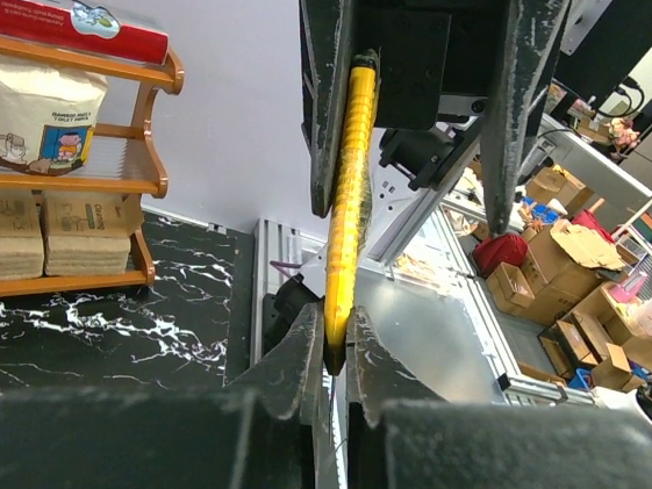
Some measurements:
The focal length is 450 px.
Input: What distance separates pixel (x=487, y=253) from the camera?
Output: 303.2cm
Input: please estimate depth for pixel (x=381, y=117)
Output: 20.8cm
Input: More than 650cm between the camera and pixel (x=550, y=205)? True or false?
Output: false
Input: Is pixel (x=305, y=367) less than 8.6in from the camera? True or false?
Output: true
